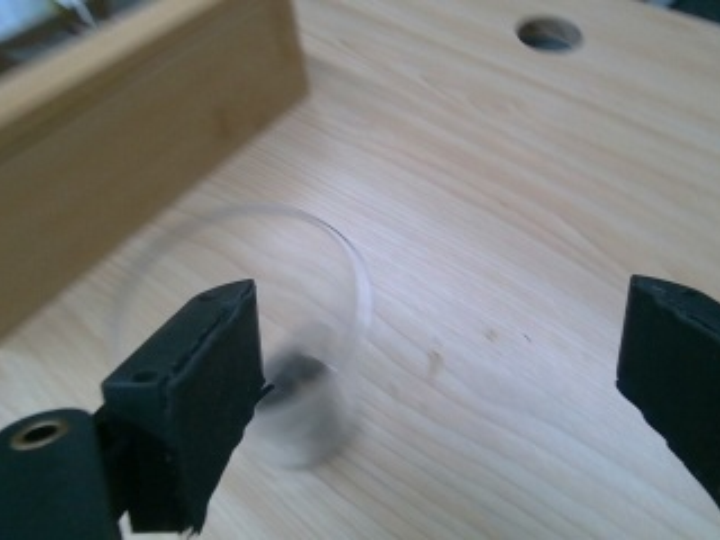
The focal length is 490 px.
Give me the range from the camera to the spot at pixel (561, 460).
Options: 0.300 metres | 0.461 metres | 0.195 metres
0.195 metres
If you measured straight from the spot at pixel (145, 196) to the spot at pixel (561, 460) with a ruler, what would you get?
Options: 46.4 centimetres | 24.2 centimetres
24.2 centimetres
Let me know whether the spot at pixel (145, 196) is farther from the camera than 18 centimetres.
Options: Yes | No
Yes
